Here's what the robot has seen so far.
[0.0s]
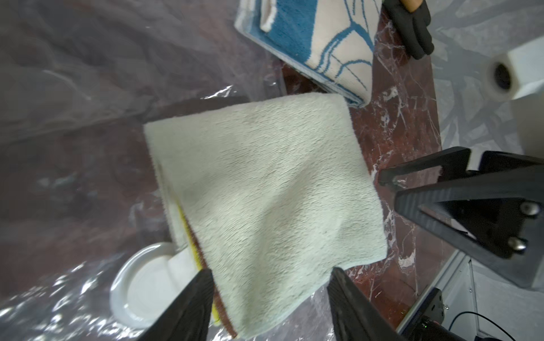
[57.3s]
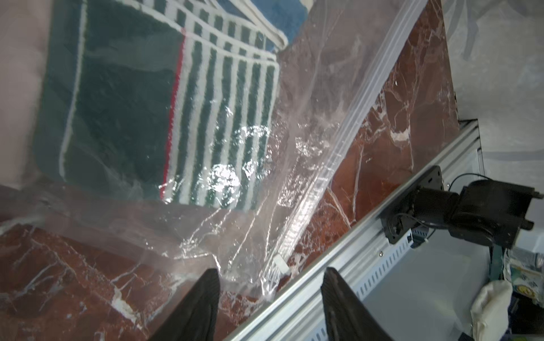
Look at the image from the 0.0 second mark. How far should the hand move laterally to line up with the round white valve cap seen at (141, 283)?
101 millimeters to the left
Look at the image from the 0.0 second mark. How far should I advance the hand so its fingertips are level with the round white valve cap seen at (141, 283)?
approx. 33 millimeters
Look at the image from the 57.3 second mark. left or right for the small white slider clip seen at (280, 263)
right
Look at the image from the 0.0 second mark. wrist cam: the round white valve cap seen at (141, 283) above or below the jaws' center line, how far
54 millimeters down
